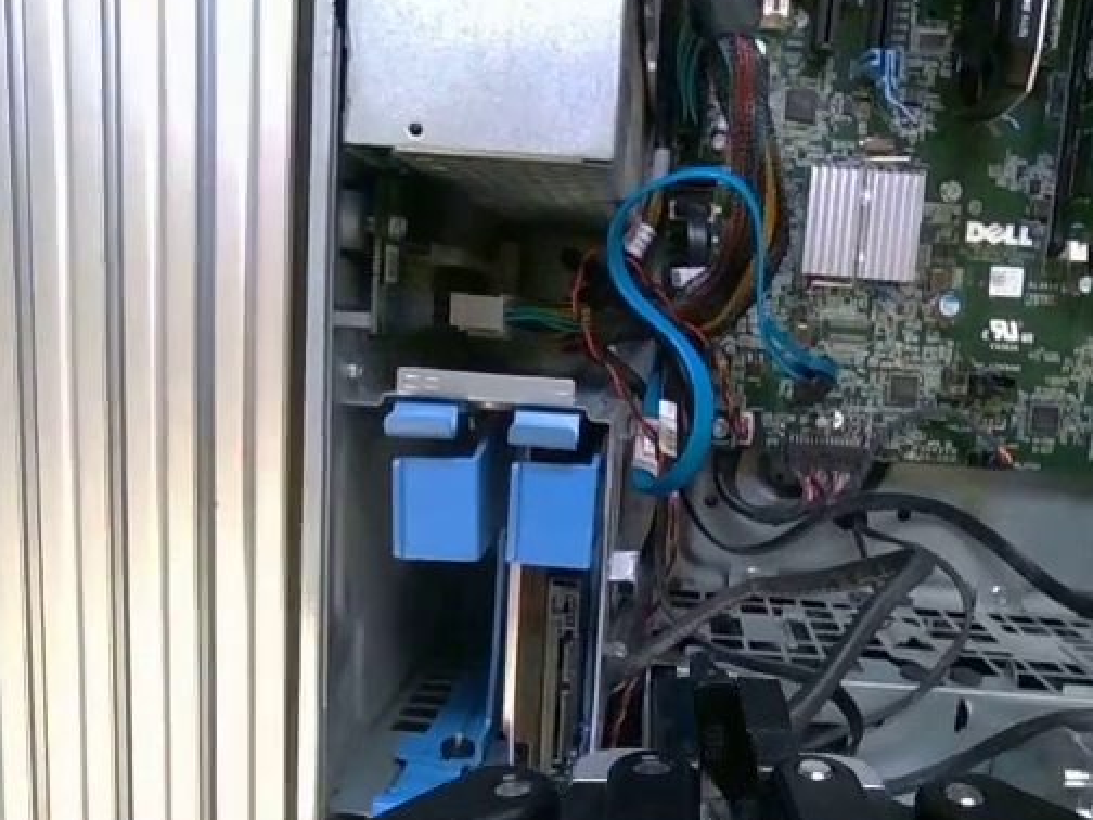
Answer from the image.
The distance from the camera to the small silver finned heatsink is 32.4 cm.
The estimated width of the small silver finned heatsink is 4.3 cm.
